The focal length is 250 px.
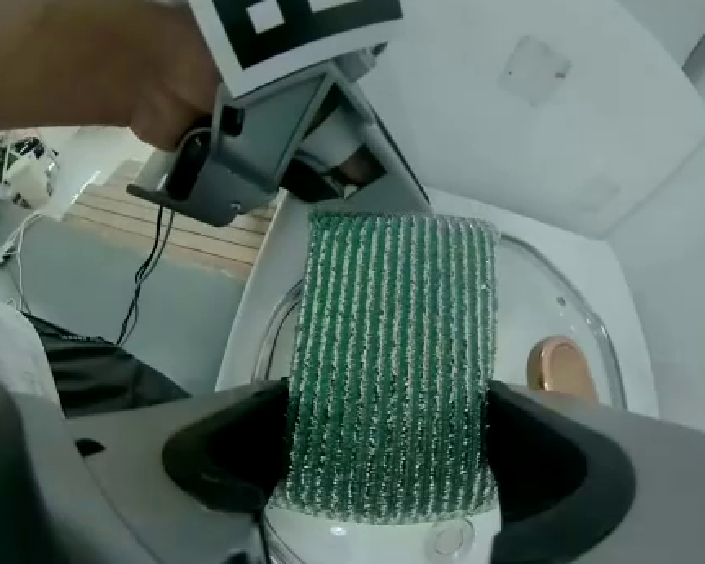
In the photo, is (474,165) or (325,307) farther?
(474,165)

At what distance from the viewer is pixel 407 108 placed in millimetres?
207

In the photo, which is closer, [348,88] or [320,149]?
[348,88]

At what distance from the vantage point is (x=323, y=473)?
70mm

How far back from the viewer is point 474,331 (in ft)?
0.255

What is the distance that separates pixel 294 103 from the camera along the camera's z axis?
70 mm

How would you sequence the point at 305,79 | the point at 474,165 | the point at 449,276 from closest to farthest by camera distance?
1. the point at 305,79
2. the point at 449,276
3. the point at 474,165

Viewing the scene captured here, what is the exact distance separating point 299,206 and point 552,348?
0.192m

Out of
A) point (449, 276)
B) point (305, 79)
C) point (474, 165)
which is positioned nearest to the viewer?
point (305, 79)

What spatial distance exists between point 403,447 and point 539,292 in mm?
203

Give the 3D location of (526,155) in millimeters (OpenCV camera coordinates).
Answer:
(190, -139, 210)

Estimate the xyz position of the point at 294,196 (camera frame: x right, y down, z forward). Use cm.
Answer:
(-4.9, -7.0, 19.5)

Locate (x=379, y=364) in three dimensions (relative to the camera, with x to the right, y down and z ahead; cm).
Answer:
(0.8, 2.7, 7.9)

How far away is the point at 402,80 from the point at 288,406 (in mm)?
260

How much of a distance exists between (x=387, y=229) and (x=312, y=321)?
45 mm

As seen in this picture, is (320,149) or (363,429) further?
(320,149)

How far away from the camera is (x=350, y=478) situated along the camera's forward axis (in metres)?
0.068

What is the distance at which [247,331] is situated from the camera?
5.89 inches

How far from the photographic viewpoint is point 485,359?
7.5cm

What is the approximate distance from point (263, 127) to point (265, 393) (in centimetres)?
8.8

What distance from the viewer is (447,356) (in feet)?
0.250

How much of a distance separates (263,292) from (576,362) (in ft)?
0.596

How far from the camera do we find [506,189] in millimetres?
256
